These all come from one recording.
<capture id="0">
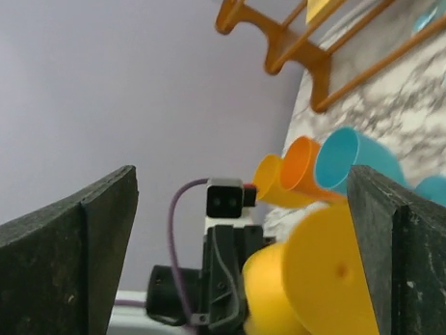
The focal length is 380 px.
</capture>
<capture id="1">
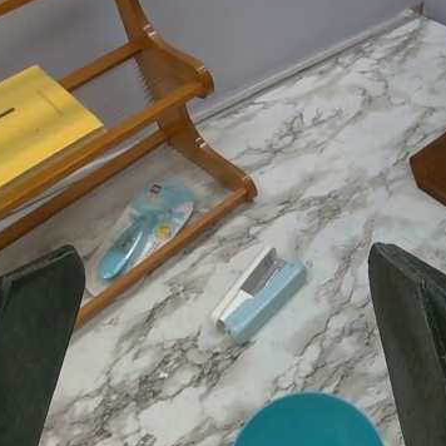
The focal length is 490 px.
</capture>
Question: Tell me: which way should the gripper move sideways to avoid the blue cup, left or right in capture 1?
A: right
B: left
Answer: B

